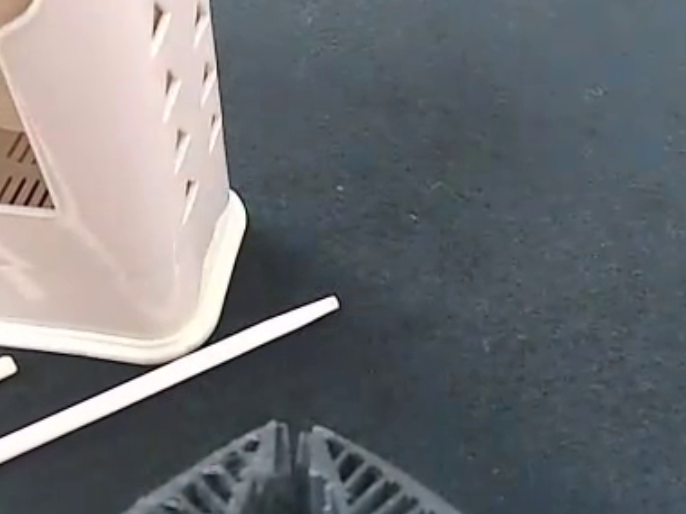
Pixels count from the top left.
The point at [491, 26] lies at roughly 12.0 in from the camera.
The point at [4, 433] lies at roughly 8.1 in from the camera.
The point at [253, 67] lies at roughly 11.4 in from the camera.
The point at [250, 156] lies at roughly 10.4 in from the camera.
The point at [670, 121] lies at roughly 10.7 in from the camera.
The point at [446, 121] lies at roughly 10.7 in from the camera.
